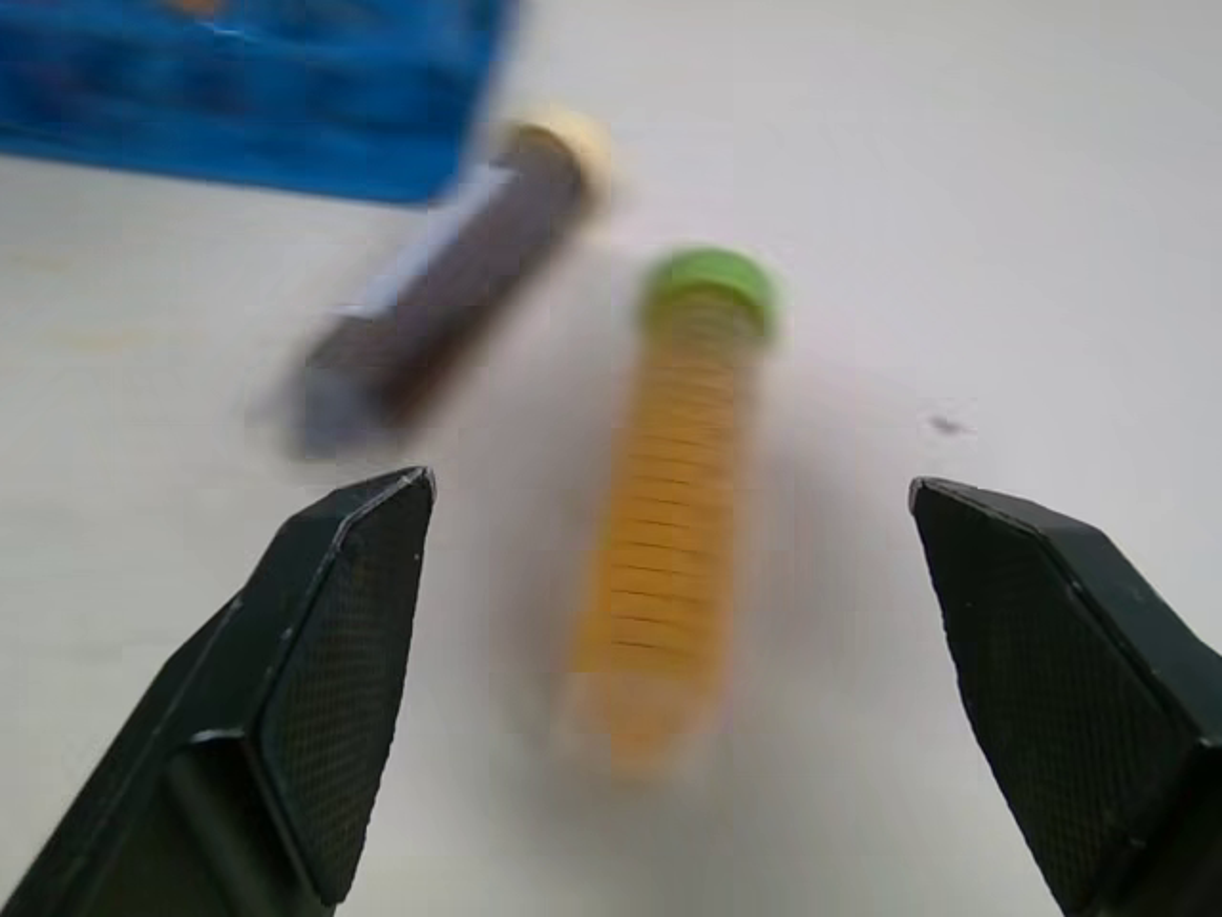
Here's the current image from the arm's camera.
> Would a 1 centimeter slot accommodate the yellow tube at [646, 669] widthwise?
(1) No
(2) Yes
(1) No
